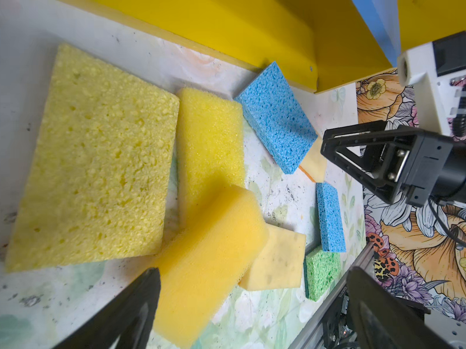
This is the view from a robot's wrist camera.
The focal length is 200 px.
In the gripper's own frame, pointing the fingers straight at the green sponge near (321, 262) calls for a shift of 11.9 centimeters to the right and 20.6 centimeters down.
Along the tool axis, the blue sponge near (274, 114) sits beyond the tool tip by 19.7 centimeters.
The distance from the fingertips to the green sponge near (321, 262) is 29.6 centimeters.
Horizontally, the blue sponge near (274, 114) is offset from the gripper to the right.
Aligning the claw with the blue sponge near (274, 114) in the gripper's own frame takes 2.9 centimeters to the right and 3.1 centimeters up.
